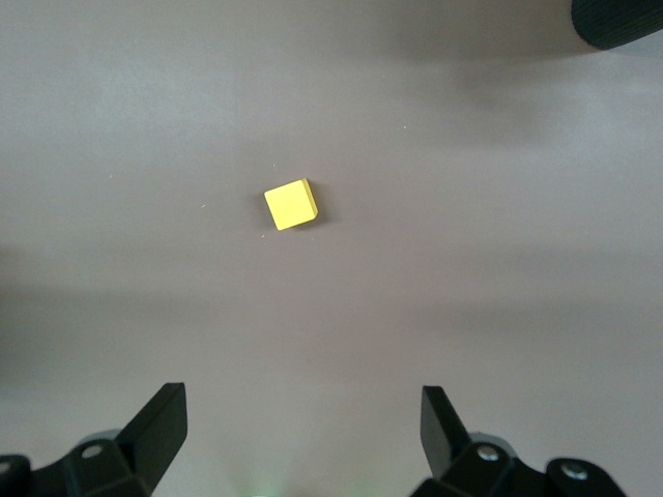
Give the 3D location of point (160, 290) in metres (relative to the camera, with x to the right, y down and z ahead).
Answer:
(-0.246, 0.057, 0.565)

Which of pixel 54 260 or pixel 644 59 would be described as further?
pixel 54 260

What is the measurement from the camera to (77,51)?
0.497m

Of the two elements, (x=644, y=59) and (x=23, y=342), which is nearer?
(x=644, y=59)

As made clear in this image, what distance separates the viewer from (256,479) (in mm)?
631

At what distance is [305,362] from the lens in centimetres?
57.8

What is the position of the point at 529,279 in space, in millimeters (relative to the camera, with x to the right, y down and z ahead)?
(260, 38, 529)

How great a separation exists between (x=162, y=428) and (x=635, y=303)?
606 mm

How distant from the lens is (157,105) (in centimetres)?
50.7

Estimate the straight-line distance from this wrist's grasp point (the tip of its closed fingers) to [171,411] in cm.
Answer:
5.3

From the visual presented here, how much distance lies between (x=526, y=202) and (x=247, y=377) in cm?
45.6

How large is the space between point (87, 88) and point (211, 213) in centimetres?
22.1

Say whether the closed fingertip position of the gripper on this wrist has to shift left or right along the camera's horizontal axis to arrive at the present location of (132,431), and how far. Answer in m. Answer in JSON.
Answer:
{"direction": "left", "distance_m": 0.048}

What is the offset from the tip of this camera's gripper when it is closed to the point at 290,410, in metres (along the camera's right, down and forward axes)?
(-0.054, 0.180, 0.434)

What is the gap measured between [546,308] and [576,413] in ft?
0.563

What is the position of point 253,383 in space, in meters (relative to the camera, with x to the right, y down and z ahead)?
(-0.120, 0.197, 0.591)

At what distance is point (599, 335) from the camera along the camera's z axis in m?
0.541

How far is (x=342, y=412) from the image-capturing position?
0.593 meters

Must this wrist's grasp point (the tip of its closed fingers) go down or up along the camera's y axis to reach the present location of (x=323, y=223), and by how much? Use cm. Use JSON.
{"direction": "up", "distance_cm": 9.5}

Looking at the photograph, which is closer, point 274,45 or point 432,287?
point 274,45

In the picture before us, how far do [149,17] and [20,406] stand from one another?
610 mm

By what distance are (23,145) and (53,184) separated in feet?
0.201

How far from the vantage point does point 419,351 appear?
563 mm

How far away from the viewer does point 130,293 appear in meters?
0.569

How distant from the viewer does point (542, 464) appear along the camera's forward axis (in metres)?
0.589
